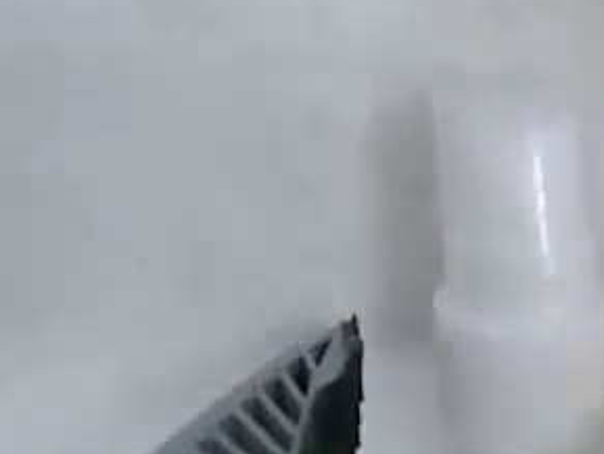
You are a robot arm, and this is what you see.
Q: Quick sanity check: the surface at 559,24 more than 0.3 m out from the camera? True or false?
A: false
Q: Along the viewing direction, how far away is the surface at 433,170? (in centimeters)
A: 12.2 cm, roughly.
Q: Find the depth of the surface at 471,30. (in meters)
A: The surface at 471,30 sits about 0.116 m away.
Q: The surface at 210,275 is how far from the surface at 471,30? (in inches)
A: It's about 1.9 in.
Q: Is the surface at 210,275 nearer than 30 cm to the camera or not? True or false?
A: true
